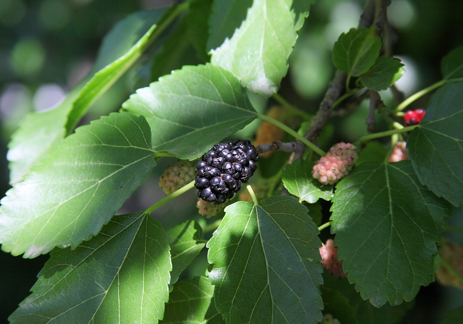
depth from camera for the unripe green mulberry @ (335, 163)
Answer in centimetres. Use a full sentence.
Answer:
The estimated depth of the unripe green mulberry @ (335, 163) from the camera is 24 centimetres.
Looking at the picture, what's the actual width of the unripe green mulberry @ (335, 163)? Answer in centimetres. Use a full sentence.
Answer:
The breadth of the unripe green mulberry @ (335, 163) is about 1 centimetre.
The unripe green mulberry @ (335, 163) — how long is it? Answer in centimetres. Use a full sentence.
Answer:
Along its longest axis, the unripe green mulberry @ (335, 163) measures 2 centimetres.
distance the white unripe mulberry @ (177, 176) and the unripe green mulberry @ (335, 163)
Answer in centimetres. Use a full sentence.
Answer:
As the crow flies, the white unripe mulberry @ (177, 176) to the unripe green mulberry @ (335, 163) is 6 centimetres.
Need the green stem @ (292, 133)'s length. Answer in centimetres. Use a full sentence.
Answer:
End to end, the green stem @ (292, 133) spans about 3 centimetres.
